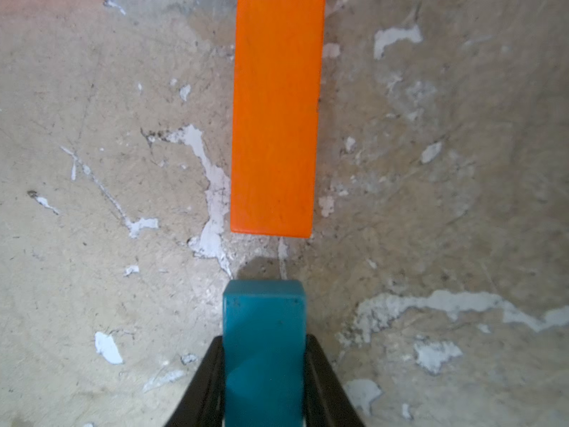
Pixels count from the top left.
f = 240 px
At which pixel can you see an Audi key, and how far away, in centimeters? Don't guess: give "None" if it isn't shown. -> None
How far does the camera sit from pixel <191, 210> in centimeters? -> 9.9 cm
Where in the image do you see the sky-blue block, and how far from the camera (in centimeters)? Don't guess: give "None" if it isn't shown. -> <264, 314>, 8.3 cm
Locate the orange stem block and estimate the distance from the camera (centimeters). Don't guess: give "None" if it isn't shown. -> <275, 117>, 7.9 cm
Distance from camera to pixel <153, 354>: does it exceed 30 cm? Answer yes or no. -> No
